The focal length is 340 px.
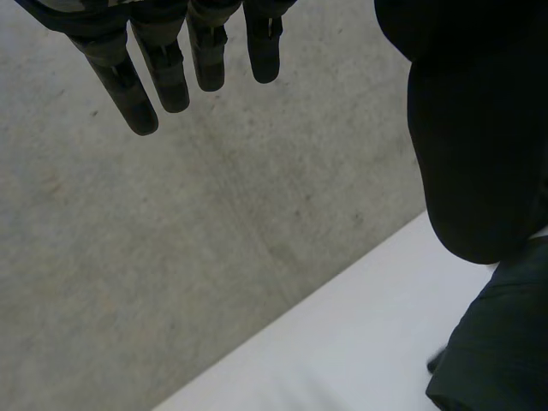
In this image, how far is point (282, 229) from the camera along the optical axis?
66.3 cm

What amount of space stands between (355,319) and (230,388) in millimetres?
213

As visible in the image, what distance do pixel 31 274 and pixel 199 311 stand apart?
0.906ft

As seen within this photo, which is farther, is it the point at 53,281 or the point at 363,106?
the point at 363,106

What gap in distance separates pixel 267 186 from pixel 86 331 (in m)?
0.400

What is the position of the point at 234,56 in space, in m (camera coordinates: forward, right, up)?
(0.658, -0.080, 0.299)

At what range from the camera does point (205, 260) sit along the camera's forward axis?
0.614 meters

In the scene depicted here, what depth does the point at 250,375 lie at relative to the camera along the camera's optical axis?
0.508 metres

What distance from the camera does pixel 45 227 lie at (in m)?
0.542

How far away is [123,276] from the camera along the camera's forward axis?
57.1cm

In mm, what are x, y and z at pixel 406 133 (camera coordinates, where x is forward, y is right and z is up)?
(770, 302, 173)

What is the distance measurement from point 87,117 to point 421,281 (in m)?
0.610

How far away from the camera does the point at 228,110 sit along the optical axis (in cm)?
64.6

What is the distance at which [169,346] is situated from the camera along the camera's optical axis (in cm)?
58.5

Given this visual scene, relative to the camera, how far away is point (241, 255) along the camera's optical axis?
63.4cm

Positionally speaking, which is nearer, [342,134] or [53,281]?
[53,281]

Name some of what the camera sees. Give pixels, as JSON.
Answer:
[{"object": "shorts", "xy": [501, 351]}]
